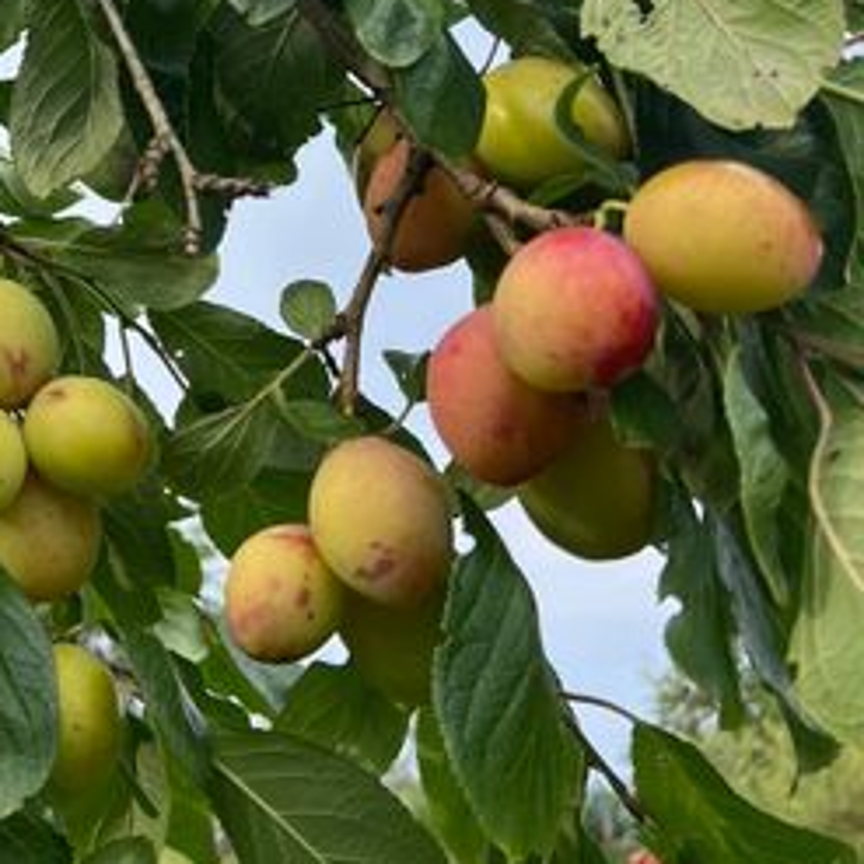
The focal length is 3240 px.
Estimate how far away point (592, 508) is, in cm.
80.9
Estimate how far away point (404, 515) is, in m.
0.79
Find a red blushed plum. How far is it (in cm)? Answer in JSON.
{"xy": [575, 313], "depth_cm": 74.0}
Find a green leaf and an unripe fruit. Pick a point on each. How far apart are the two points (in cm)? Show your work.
Green leaf: at (505, 704), depth ≈ 78.5 cm
Unripe fruit: at (725, 236), depth ≈ 73.6 cm
Gap in the image plane ≈ 12.3 cm
Depth gap = 78.5 - 73.6 = 4.9 cm
Distance = √(gap in the image plane² + depth gap²) = √(12.3² + 4.9²) = 13.2 cm
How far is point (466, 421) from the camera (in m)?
0.79
